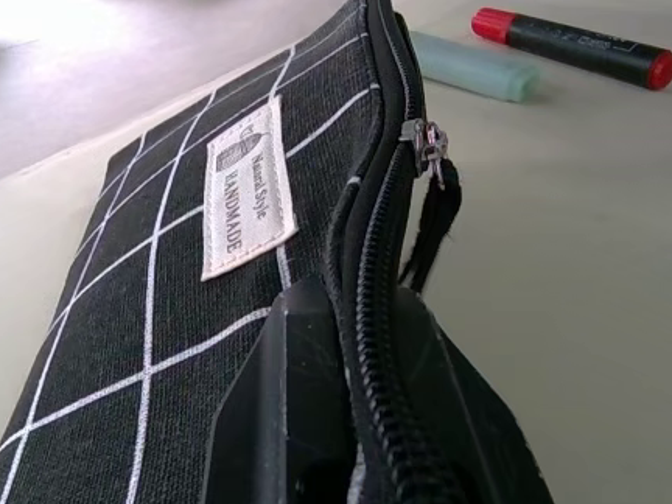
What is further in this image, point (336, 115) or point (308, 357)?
point (336, 115)

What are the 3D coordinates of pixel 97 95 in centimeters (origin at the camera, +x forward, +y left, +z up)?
(32.4, 12.9, 8.5)

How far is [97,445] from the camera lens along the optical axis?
115 mm

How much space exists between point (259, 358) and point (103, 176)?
7.92 inches

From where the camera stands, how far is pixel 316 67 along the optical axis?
16.7 centimetres

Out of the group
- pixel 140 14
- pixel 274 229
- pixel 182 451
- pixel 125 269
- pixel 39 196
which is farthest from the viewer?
pixel 140 14

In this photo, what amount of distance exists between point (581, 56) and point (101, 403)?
11.20 inches

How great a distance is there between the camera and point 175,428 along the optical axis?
107 millimetres

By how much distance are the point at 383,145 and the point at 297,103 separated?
51 mm

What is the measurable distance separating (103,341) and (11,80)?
28.4 cm

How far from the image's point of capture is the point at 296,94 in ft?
0.541

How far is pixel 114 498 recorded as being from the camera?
0.104 meters

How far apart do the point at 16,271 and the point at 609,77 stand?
27.7 cm

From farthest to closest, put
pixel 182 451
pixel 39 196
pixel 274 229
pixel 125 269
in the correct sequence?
pixel 39 196 > pixel 125 269 > pixel 274 229 > pixel 182 451

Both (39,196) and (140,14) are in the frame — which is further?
(140,14)

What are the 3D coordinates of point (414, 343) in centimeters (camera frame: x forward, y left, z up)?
(7.2, -0.9, -1.1)

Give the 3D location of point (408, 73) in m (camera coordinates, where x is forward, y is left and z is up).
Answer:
(0.137, -0.016, 0.039)

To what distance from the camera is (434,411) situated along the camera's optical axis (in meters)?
0.065

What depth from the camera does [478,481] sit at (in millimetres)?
61

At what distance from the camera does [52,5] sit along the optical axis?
18.97 inches

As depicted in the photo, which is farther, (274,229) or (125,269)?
(125,269)

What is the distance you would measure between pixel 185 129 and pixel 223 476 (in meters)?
0.169

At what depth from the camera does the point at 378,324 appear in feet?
0.238
